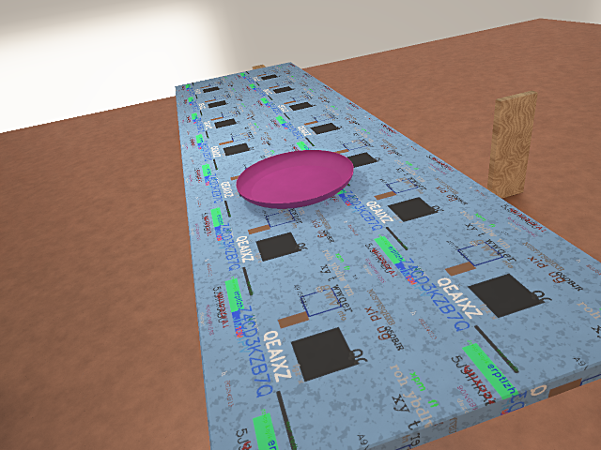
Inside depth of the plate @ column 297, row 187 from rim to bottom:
0.026 metres
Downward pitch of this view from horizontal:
32°
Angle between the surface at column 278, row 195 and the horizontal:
0°
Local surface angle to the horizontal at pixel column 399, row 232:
0°
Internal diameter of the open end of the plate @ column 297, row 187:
0.234 metres
